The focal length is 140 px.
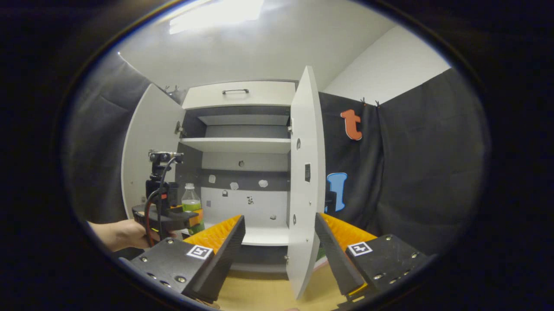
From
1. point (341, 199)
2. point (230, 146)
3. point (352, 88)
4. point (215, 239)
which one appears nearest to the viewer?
point (215, 239)

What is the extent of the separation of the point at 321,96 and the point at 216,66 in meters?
1.75

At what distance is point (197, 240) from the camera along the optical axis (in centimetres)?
8.1

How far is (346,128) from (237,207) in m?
0.93

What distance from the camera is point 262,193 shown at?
72.5 centimetres

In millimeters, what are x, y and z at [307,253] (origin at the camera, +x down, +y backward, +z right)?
(225, -221, 62)

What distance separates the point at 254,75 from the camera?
1870 millimetres

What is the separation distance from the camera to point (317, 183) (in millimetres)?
220

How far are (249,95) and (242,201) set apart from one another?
60.1 centimetres

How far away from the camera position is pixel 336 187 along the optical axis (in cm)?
85.0

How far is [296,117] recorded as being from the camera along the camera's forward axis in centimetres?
39.5

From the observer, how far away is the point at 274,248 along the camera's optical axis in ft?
1.79

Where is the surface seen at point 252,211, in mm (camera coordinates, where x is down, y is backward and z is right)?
(325, -704, -142)

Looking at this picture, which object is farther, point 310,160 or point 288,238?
point 288,238

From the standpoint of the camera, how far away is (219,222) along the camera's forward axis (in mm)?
669

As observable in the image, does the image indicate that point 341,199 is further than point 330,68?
No

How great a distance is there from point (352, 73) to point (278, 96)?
1748 mm

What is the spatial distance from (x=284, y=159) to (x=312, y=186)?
0.51 meters

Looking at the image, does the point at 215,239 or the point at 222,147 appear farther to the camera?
the point at 222,147

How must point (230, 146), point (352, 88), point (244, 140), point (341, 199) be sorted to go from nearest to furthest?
point (244, 140) → point (230, 146) → point (341, 199) → point (352, 88)

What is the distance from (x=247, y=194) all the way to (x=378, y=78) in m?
1.72

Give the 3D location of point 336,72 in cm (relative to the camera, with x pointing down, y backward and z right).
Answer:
(-160.1, -169.2, 96.1)

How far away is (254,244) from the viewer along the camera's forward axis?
439mm
